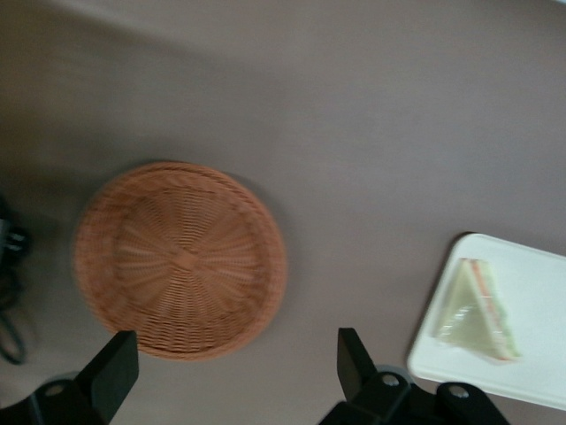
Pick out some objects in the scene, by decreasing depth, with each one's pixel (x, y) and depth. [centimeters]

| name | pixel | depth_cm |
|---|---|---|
| wrapped sandwich | [473, 317] | 57.0 |
| white tray | [531, 282] | 56.1 |
| brown wicker basket | [184, 257] | 52.5 |

